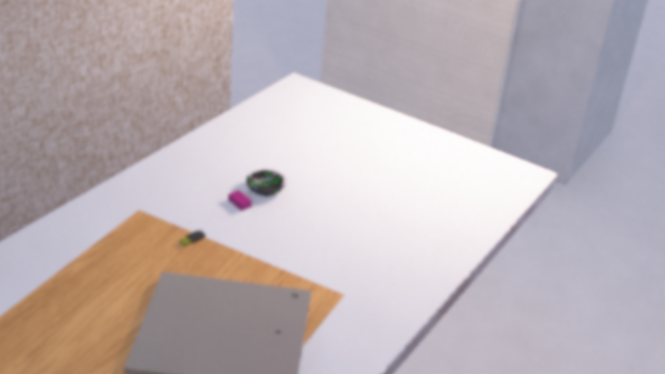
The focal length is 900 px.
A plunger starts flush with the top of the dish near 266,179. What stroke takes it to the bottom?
Approx. 0.5 inches
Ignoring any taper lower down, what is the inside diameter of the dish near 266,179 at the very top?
Approx. 2.1 inches
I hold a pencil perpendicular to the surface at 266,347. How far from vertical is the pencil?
Approx. 0 deg
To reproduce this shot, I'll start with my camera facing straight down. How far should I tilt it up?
Approx. 56 deg
